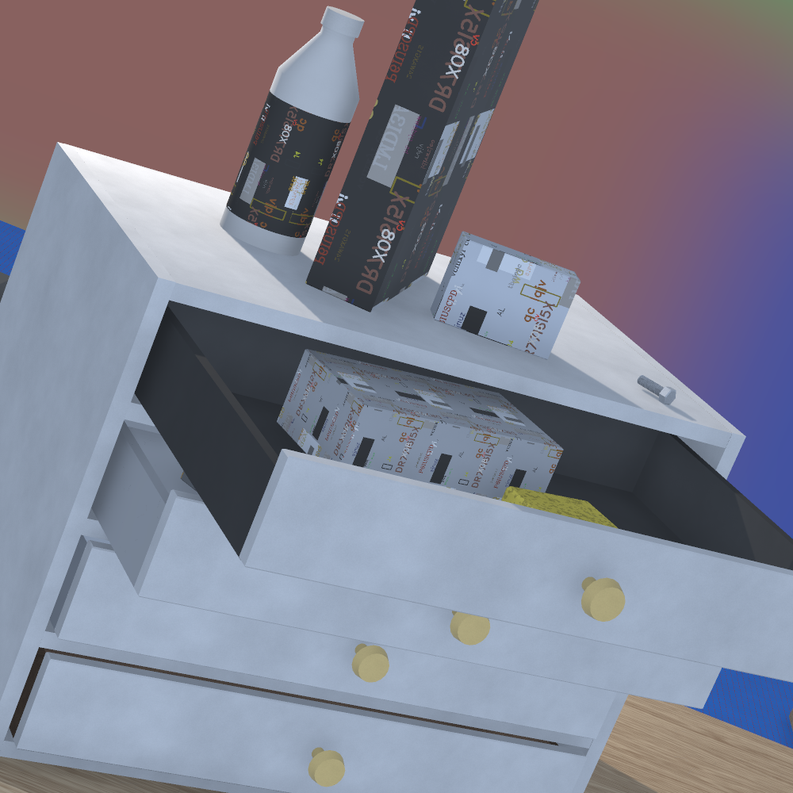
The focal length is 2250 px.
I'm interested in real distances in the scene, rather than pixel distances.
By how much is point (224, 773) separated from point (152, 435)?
0.274 meters

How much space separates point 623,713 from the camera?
2148mm

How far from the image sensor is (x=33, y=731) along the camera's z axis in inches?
62.56

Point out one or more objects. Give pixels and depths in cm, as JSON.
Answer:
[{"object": "bolt", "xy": [658, 390], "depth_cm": 172.4}]

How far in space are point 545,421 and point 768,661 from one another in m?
0.317

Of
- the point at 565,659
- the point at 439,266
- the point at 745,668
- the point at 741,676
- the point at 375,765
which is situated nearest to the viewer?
the point at 745,668

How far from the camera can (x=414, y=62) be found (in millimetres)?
1592

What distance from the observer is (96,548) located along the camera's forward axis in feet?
5.083

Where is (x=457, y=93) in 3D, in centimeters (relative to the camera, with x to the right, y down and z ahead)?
(4.3, -21.4, 159.0)

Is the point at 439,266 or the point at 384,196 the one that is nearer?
the point at 384,196

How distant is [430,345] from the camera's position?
1.612 meters

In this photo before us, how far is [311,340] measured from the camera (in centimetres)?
163.3

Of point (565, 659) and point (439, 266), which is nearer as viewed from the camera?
point (565, 659)

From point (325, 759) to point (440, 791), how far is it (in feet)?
0.415

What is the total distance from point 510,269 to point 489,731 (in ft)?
1.420

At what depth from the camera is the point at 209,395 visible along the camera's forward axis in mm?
1430

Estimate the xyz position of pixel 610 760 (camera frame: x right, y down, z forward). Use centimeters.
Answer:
(19.3, 32.8, 202.7)

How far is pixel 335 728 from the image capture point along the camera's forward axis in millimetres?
1679
